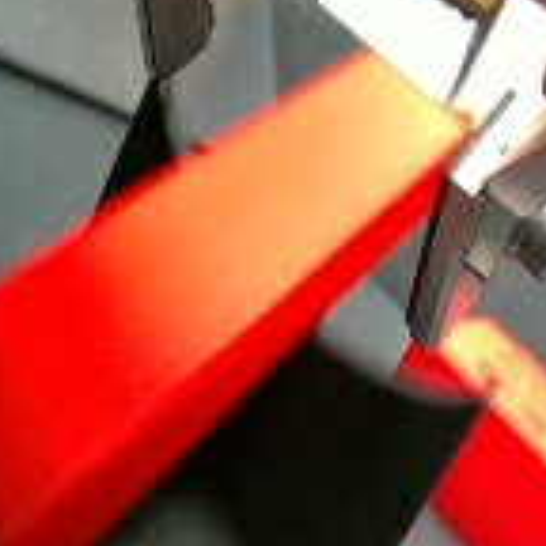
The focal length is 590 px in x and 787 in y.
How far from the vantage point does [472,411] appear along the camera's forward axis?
136 mm

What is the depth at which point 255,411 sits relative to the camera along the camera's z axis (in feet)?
0.528

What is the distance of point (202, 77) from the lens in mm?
515

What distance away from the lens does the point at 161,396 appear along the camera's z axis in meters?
0.109

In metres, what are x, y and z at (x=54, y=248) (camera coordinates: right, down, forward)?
(-0.045, -0.004, 0.122)

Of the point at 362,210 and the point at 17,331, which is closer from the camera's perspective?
the point at 17,331

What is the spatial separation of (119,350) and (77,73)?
1.005 ft

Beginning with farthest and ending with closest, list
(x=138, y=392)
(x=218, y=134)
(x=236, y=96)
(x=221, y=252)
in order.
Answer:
(x=236, y=96)
(x=218, y=134)
(x=221, y=252)
(x=138, y=392)

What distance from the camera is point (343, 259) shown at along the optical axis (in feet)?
0.482

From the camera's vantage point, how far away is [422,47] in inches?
65.06

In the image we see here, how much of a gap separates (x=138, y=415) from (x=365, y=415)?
0.063m

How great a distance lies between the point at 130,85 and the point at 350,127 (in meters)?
0.299

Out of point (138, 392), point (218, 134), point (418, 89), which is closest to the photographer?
point (138, 392)

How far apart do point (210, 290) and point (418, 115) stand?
85 mm

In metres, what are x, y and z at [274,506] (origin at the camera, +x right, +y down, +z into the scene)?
(0.000, 0.047, 0.158)

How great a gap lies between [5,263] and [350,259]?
0.405 feet

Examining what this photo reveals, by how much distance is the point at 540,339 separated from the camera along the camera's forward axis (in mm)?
523

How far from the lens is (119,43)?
42.0cm

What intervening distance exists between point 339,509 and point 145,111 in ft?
0.343

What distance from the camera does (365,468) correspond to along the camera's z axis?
0.481ft

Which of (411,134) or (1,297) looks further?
(411,134)

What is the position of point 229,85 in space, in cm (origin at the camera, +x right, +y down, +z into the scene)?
(-4.1, -13.2, 55.6)
